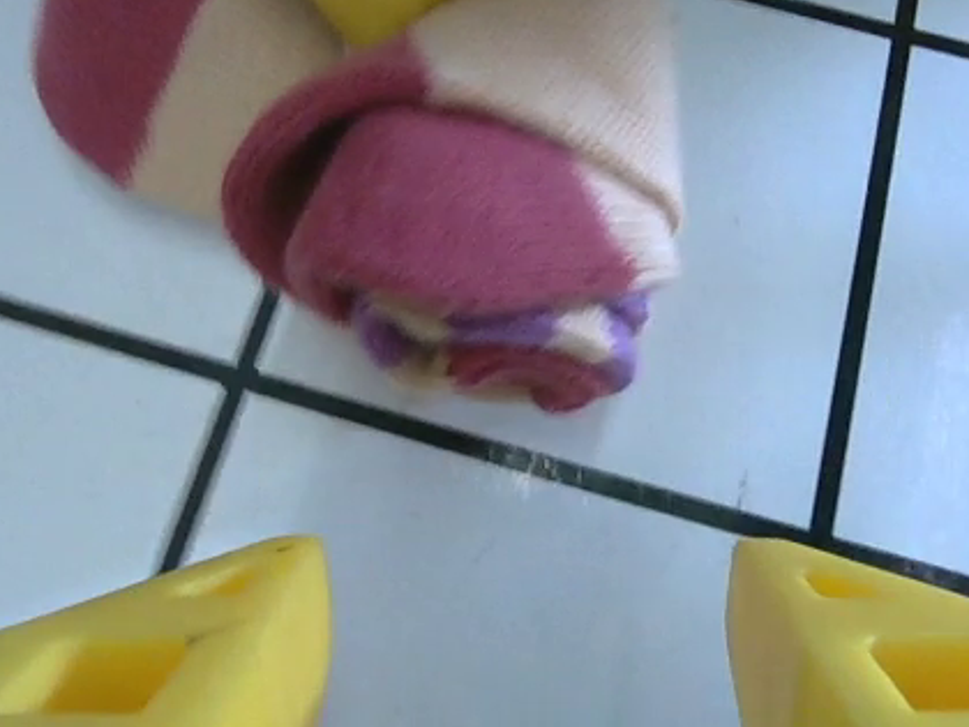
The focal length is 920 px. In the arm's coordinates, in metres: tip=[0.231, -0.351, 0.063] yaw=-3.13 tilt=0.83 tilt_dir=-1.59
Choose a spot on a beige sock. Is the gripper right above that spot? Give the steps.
Beige sock: pixel (471, 132)
Spot straight below the gripper: (515, 590)
Gap right in the image ~ -0.006 m
Gap up in the image ~ 0.051 m
Image right, in the arm's axes = (cos(yaw), sin(yaw)) = (cos(-3.13), sin(-3.13)) = (-1.000, -0.012)
Image up, in the arm's axes = (-sin(yaw), cos(yaw)) = (0.012, -1.000)
Move = gap right * image right + gap up * image up = -0.006 * (-1.000, -0.012) + 0.051 * (0.012, -1.000) = (0.007, -0.051) m
Target = tip + move = (0.231, -0.351) + (0.007, -0.051) = (0.238, -0.402) m
Length of the move = sqrt(0.007**2 + (-0.051)**2) = 0.051 m
Lined up (within 0.02 m)? 0.051 >= 0.02, so no
